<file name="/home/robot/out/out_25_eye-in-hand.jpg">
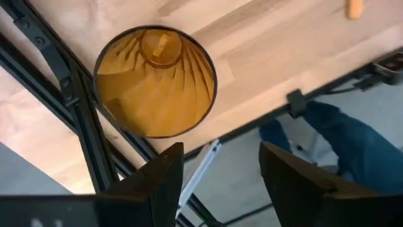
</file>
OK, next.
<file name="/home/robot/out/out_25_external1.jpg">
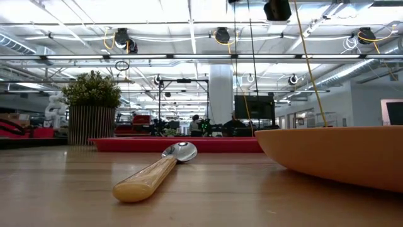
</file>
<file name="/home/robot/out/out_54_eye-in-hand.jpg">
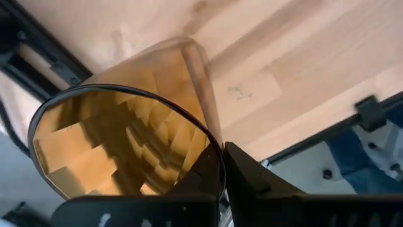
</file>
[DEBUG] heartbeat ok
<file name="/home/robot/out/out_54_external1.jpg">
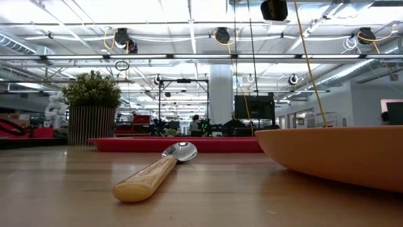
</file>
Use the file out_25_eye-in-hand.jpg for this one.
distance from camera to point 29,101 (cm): 28
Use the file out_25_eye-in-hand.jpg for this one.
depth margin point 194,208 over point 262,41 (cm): 16
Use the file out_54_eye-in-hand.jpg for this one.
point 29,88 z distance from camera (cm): 24
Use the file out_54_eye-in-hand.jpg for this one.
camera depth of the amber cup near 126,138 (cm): 15
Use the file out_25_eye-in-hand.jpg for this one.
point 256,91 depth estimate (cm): 34
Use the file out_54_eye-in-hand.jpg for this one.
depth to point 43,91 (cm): 24
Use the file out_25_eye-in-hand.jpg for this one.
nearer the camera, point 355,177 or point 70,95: point 70,95
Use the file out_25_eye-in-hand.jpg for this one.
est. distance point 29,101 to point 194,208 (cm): 36
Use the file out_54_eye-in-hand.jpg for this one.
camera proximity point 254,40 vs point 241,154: point 241,154
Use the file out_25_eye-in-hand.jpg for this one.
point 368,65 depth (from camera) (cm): 35
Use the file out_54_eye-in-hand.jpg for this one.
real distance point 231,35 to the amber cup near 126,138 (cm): 16
